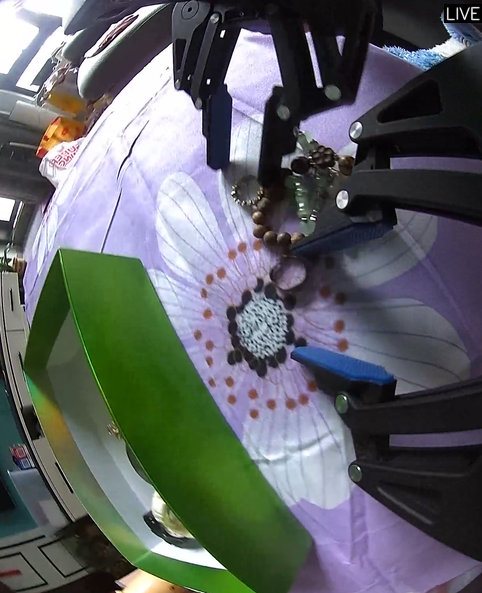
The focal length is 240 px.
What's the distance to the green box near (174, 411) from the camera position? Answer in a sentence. It's roughly 12.0 centimetres from the lens.
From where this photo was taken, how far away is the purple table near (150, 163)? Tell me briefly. 18.9 centimetres, roughly.
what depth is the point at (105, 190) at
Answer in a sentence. Its depth is about 22.4 centimetres.
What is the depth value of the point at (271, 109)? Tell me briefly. 9.2 centimetres or so.
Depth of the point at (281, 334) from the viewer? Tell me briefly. Somewhere near 13.3 centimetres.
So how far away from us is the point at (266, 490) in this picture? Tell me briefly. About 12.4 centimetres.
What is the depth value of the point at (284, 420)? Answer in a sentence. The depth is 13.0 centimetres.
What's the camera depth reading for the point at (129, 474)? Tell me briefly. 20.4 centimetres or so.
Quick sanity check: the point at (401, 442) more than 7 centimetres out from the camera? yes
